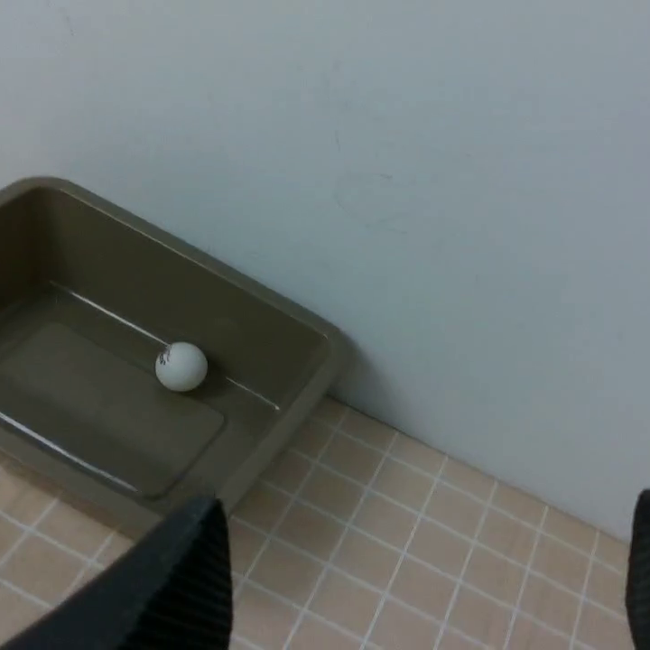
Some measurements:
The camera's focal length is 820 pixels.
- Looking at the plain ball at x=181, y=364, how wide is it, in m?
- 0.039 meters.
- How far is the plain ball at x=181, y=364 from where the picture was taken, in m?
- 0.643 meters.
